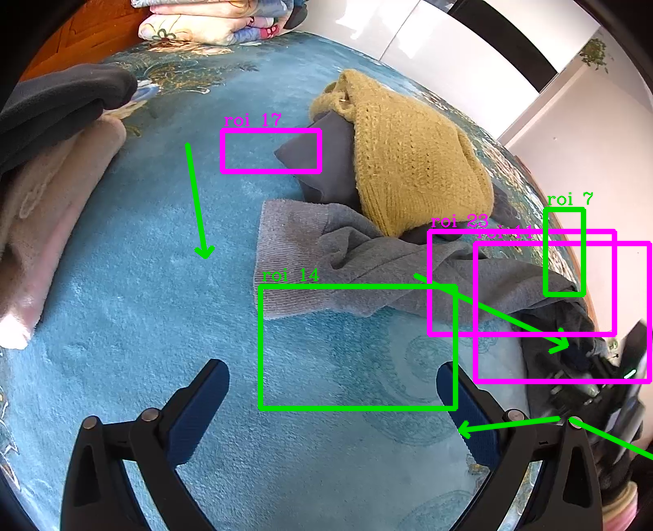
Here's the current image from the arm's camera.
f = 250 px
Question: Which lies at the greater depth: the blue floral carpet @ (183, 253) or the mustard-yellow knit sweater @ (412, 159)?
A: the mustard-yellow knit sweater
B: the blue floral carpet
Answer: A

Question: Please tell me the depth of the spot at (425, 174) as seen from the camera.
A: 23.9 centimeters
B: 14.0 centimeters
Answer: A

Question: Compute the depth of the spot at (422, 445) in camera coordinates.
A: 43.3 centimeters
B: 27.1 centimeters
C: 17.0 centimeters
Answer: C

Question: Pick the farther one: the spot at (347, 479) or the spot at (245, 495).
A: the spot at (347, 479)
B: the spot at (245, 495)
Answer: A

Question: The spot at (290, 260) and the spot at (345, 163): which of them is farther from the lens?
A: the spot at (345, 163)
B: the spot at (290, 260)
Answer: A

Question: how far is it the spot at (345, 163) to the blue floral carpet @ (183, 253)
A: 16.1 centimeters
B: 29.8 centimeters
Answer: A

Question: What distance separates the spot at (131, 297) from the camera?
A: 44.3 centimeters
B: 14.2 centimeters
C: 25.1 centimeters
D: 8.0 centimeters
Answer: B

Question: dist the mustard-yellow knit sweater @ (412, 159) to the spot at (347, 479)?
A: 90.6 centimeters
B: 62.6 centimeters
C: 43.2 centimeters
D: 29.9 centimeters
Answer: D

